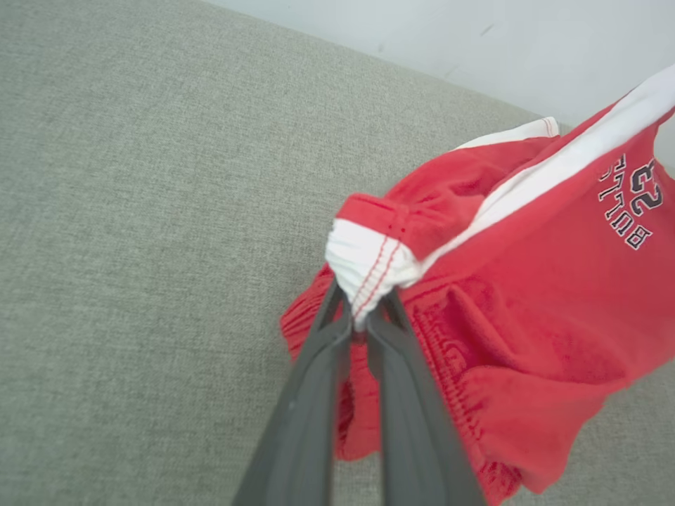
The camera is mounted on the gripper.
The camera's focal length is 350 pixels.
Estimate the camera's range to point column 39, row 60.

It's 16.5 centimeters away.

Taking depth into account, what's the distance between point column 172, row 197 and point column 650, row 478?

25.7 centimeters

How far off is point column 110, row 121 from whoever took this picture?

Somewhere near 15.7 centimeters.

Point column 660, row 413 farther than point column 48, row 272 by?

About 4.4 centimeters.

